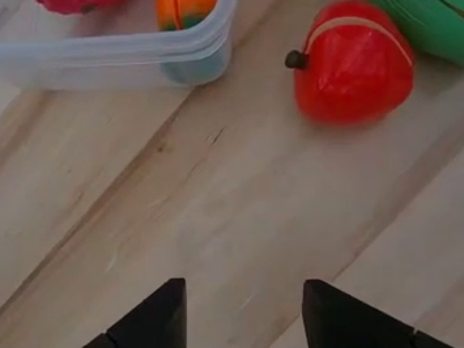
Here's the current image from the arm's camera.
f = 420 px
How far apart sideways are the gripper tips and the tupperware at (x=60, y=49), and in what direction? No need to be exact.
Estimate: 8 centimeters left.
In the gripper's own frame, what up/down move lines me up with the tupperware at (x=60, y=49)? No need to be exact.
You'd move 7 centimeters up.
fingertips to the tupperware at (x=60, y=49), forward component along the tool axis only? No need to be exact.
It's 11 centimeters.
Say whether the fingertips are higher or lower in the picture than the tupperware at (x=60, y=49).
In the picture, the fingertips appear lower than the tupperware at (x=60, y=49).
